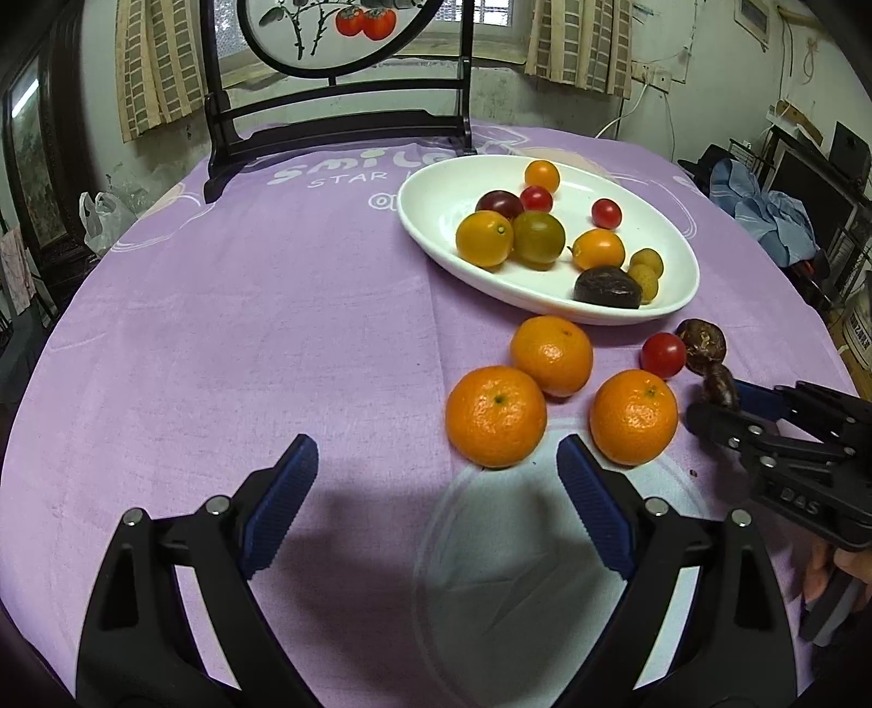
Suppose a leash fixed at the camera lets a toy go as far as the orange @ [495, 409] at most. Could the toy get to the dark purple fruit @ [504, 202]?
A) no
B) yes
-> A
If the only one of the orange @ [495, 409] and the dark purple fruit @ [504, 202] left unmoved is the one nearest the lens, is the dark purple fruit @ [504, 202] left unmoved?
A) no
B) yes
-> A
